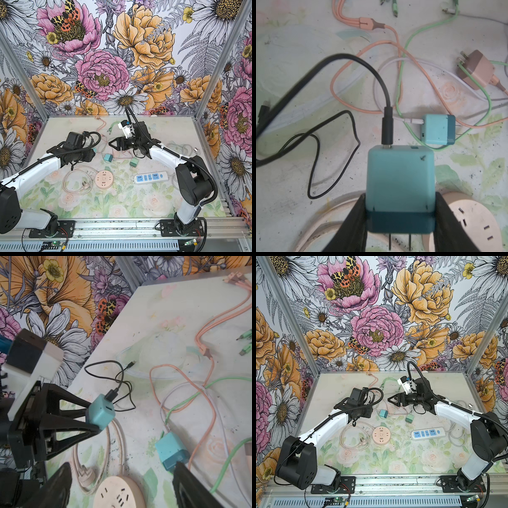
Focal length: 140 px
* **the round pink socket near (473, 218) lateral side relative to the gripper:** right
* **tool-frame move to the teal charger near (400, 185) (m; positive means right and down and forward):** [0.00, -0.02, -0.01]
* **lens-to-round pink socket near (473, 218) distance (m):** 0.19
